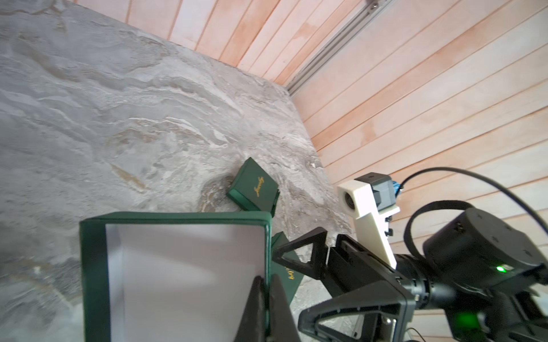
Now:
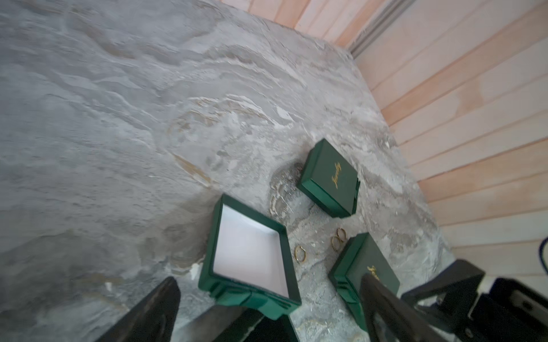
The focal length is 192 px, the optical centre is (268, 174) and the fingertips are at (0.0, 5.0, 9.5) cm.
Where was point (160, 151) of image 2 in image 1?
[98, 160]
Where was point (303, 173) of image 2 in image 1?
[231, 184]
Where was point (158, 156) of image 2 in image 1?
[95, 164]
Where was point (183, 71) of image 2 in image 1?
[126, 95]
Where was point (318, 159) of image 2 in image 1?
[243, 173]
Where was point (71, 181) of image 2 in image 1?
[7, 182]
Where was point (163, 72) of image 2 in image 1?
[107, 95]
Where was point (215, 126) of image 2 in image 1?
[153, 143]
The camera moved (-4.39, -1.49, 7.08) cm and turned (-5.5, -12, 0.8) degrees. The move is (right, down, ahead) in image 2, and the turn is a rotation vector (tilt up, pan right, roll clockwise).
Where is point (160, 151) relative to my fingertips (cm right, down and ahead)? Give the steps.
Same point in image 1: (98, 160)
Lens distortion: small
Without the rotation = (98, 160) rotated by (5.5, 12, -0.8) degrees = (158, 146)
Shift in y = 146 - 151 = -5 px, too small to triangulate
Depth by eye ≈ 19.5 cm
Right of the camera = (x - centre x) * depth / focal length = (160 - 268) * 19.5 / 192 = -11.0 cm
Down from the camera = (y - centre y) * depth / focal length = (151 - 174) * 19.5 / 192 = -2.3 cm
Offset = (right, down, depth) - fingertips = (-11.0, -2.3, 19.5) - (0.0, 5.0, 9.5) = (-11.0, -7.3, 10.0) cm
Is that point where the fingertips would close? no
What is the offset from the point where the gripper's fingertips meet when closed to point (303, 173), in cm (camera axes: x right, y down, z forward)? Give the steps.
Same point in image 1: (231, 184)
Lens distortion: small
Without the rotation = (231, 184) rotated by (5.5, 12, -0.8) degrees = (272, 166)
Shift in x = 272 - 303 = -31 px
Pixels from centre = 272 - 268 = 4 px
Depth = (focal length * move right - pixels from centre * move ahead) / shift = (192 * (-4.39) - 4 * 7.08) / (-31) = (-842.88 - 28.32) / (-31) = -871.2 / (-31) = 28.1 cm
Right of the camera = (x - centre x) * depth / focal length = (303 - 268) * 28.1 / 192 = 5.1 cm
Down from the camera = (y - centre y) * depth / focal length = (173 - 174) * 28.1 / 192 = -0.1 cm
Offset = (right, down, depth) - fingertips = (5.1, -0.1, 28.1) - (0.0, 5.0, 9.5) = (5.1, -5.1, 18.6) cm
Is that point where the fingertips would close? no
